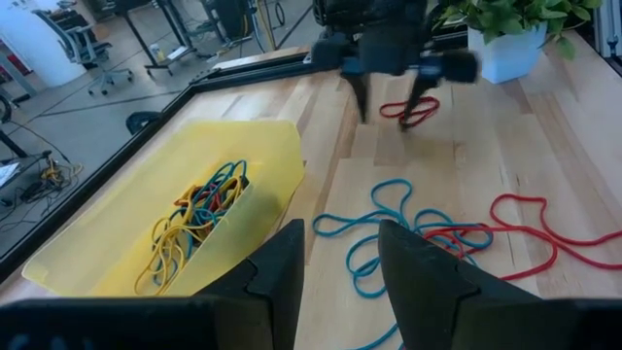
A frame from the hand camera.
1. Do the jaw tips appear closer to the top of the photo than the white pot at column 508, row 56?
Nope.
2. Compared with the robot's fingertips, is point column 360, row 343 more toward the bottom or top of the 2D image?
Point column 360, row 343 is nearer the bottom of the 2D image than the robot's fingertips.
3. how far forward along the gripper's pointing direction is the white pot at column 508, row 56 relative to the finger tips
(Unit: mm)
314 mm in the pointing direction.
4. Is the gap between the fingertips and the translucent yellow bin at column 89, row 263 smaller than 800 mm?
yep
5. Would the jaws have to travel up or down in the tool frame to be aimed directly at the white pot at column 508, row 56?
In gripper coordinates, the vertical direction toward the white pot at column 508, row 56 is up.
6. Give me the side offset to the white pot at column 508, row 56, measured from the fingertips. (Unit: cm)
Roughly 22.8 cm to the right for the white pot at column 508, row 56.
